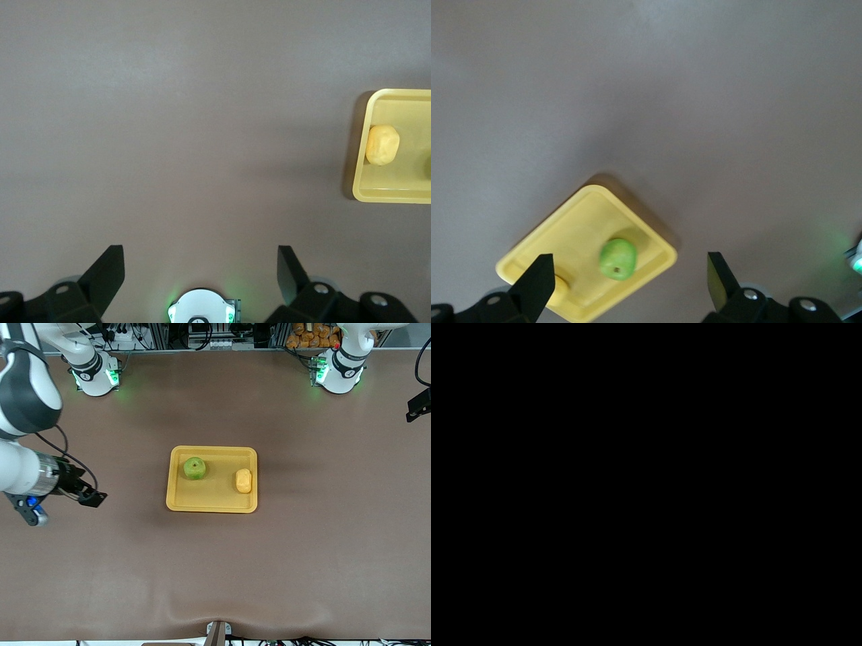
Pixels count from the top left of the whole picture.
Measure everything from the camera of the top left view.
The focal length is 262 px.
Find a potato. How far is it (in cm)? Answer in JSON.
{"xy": [383, 144], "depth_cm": 56.8}
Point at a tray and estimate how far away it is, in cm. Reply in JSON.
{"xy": [394, 196], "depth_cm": 62.4}
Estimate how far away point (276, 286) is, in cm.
71.2
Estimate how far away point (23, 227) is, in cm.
68.6
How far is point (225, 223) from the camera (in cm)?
66.7
